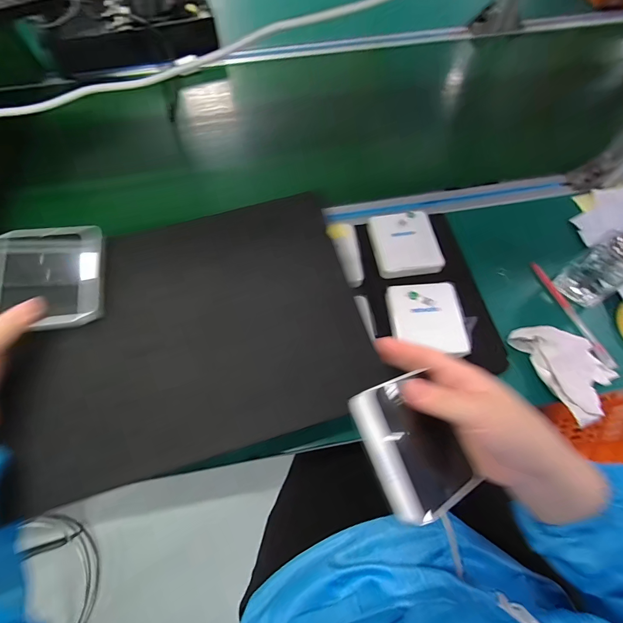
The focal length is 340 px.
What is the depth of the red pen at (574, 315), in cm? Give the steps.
Opposite edges: (532, 263), (614, 370)
True span across the view: about 17.8 cm
Apparent span = sqrt((614 - 532)^2 + (370 - 263)^2) = 135 px
Depth = focal length * true span / apparent span = 340 * 17.8 / 135 = 44.8 cm
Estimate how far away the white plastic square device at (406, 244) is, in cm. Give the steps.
Opposite edges: (372, 249), (437, 240)
True span across the view: about 9.1 cm
Apparent span = sqrt((437 - 372)^2 + (249 - 240)^2) = 66 px
Depth = focal length * true span / apparent span = 340 * 9.1 / 66 = 46.9 cm
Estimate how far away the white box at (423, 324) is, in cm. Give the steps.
Opposite edges: (389, 319), (464, 319)
True span across the view: about 9.2 cm
Apparent span = 464 - 389 = 75 px
Depth = focal length * true span / apparent span = 340 * 9.2 / 75 = 41.7 cm
